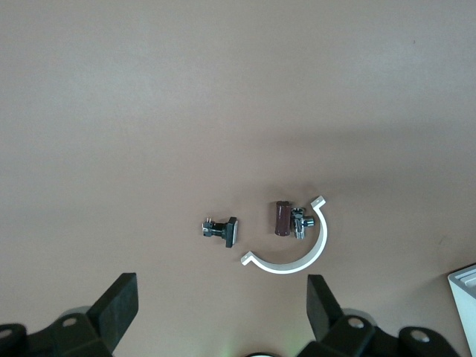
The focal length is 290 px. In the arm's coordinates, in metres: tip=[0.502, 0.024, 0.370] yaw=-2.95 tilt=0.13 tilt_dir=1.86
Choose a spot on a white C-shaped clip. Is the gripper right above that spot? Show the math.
White C-shaped clip: pixel (288, 268)
Going straight down, the gripper lands at: (232, 171)
Gap right in the image ≈ 0.106 m
Gap up in the image ≈ -0.193 m
Image right, in the arm's axes = (cos(yaw), sin(yaw)) = (cos(-2.95), sin(-2.95)) = (-0.982, -0.190)
Image up, in the arm's axes = (-sin(yaw), cos(yaw)) = (0.190, -0.982)
Move = gap right · image right + gap up · image up = 0.106 · (-0.982, -0.190) + (-0.193) · (0.190, -0.982) = (-0.141, 0.169) m
Target = tip + move = (0.502, 0.024) + (-0.141, 0.169) = (0.361, 0.193) m
Distance to move = √((-0.141)² + 0.169²) = 0.220 m
Lined up (within 0.02 m)? 0.220 ≥ 0.02, so no
